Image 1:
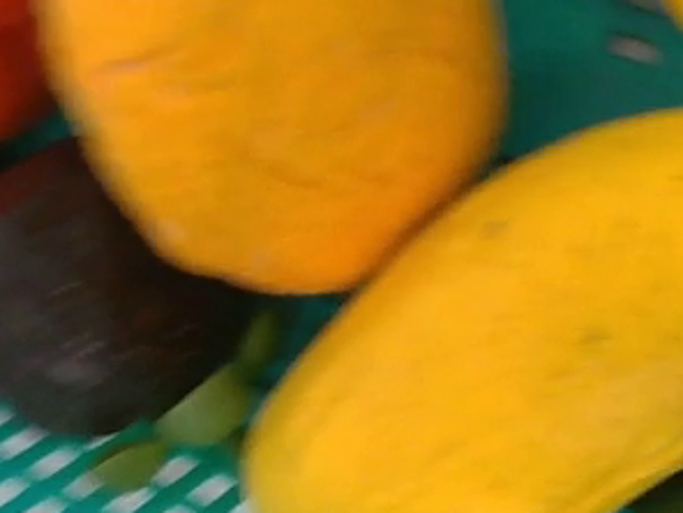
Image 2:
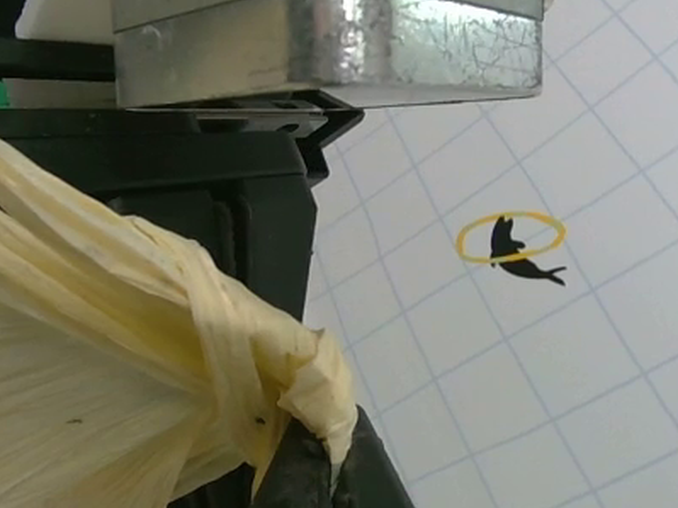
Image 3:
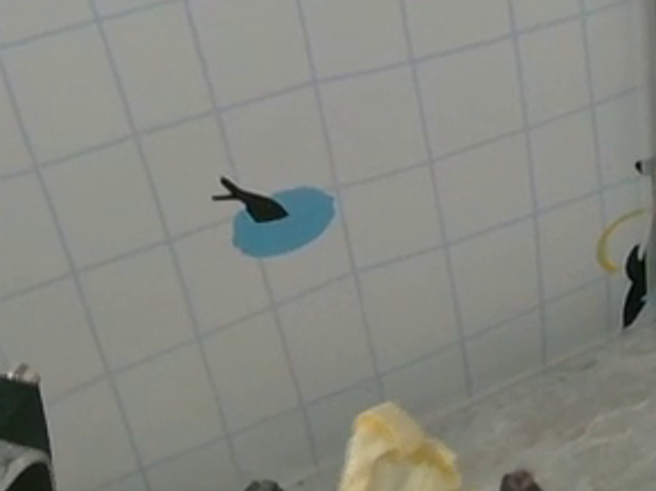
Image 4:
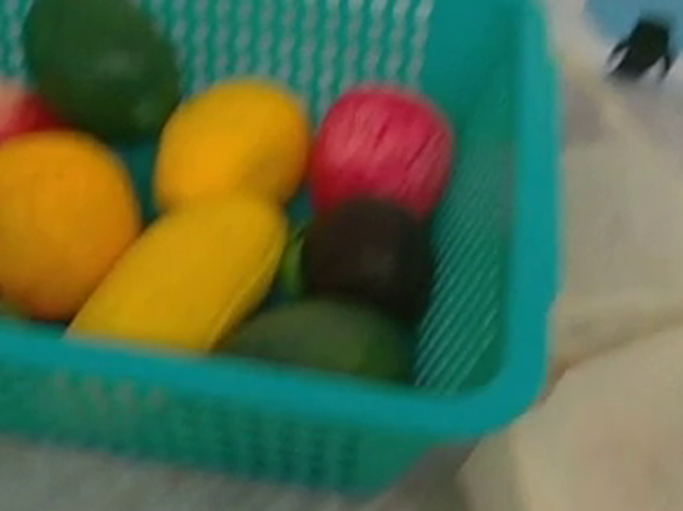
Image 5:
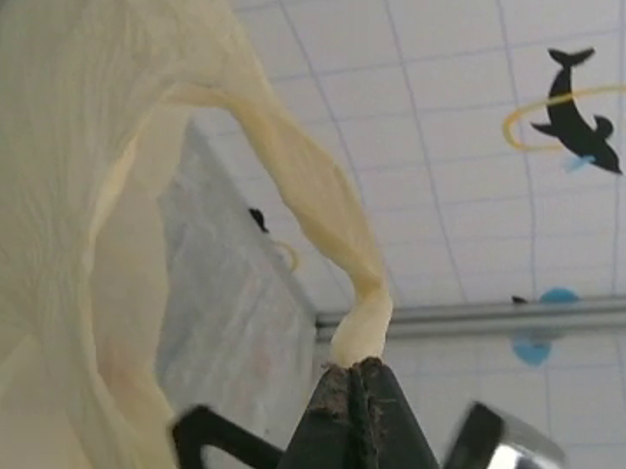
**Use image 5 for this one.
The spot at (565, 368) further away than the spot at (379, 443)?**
Yes

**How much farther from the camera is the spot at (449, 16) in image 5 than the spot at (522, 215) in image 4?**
7.7 inches

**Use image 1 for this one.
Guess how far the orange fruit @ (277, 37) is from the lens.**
Roughly 5.0 inches

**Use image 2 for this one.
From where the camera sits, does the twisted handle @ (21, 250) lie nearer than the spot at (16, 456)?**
Yes

